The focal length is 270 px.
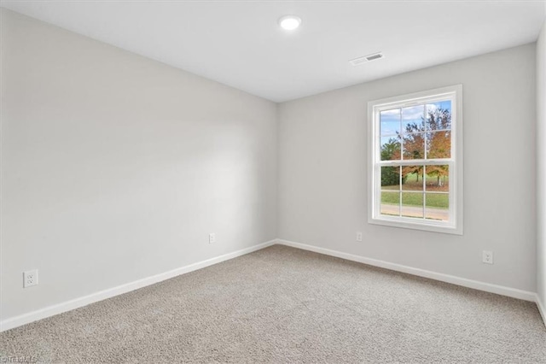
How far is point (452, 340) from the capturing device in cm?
192

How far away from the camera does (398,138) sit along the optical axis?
134 inches

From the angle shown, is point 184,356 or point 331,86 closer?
point 184,356

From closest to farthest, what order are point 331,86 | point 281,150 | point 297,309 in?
point 297,309 < point 331,86 < point 281,150

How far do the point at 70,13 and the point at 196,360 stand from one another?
8.99ft

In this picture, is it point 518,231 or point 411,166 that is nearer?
point 518,231

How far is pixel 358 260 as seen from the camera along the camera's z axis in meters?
3.65

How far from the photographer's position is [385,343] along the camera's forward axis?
1885 mm

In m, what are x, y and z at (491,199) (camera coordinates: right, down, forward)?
(2.22, 0.18, 2.69)

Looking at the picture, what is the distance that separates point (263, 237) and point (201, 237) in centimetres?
122

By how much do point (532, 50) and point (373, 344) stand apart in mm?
2998

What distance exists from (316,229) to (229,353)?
2564 millimetres

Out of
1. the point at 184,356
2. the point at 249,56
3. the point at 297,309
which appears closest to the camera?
the point at 184,356

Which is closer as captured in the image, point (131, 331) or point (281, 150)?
point (131, 331)

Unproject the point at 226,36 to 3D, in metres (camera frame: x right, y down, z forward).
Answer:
(-0.42, -1.32, 2.41)

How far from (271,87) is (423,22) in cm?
204

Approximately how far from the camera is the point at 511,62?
259 centimetres

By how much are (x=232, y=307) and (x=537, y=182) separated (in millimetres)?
2996

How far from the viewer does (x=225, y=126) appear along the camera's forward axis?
3723 millimetres

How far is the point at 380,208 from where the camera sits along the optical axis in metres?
3.56

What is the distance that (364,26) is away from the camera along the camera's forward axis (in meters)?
2.24

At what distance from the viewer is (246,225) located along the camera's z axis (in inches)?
160

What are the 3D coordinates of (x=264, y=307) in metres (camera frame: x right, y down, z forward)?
(-0.07, 1.13, 2.41)
